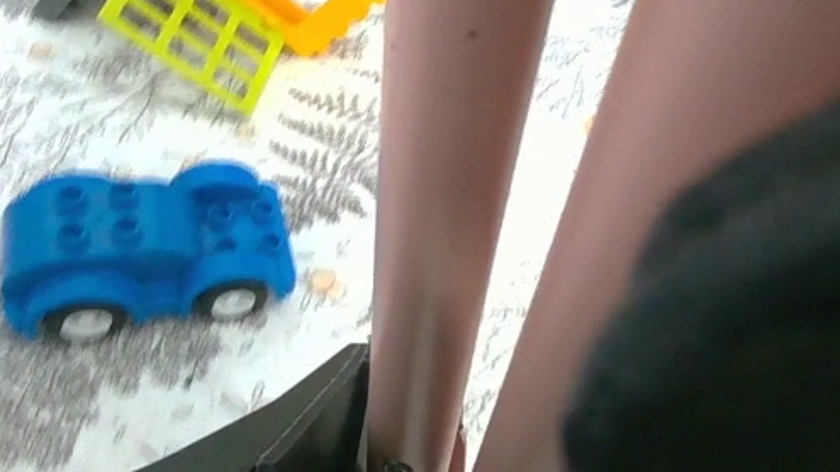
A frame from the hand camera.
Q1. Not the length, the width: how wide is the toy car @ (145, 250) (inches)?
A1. 2.0 inches

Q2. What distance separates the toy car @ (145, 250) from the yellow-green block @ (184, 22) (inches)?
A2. 5.0 inches

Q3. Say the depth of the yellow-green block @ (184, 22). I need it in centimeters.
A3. 32.2 centimeters

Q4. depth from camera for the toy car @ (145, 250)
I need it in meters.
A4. 0.244 meters

